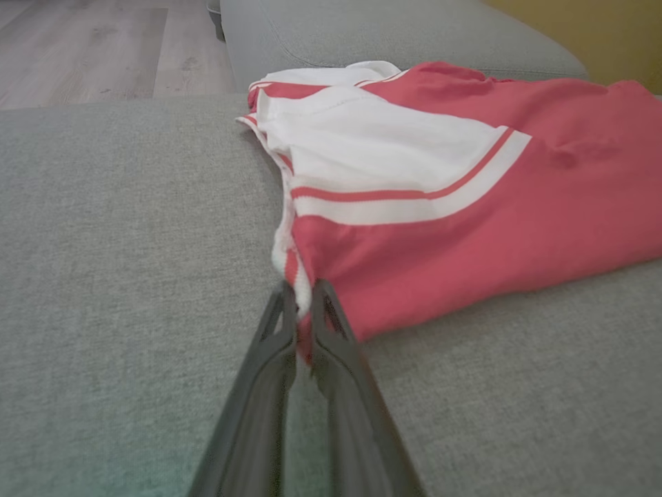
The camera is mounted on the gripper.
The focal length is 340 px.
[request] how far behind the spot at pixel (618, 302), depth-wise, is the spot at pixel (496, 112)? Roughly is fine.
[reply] Approximately 0.11 meters.
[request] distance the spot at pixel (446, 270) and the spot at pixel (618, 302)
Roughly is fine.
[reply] It comes to 0.08 meters.
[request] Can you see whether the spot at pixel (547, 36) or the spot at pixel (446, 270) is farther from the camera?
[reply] Farther: the spot at pixel (547, 36)
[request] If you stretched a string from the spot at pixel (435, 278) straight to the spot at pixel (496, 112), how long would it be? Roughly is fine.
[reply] The distance is about 0.18 meters.
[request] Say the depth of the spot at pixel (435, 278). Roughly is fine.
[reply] 0.13 meters, roughly.
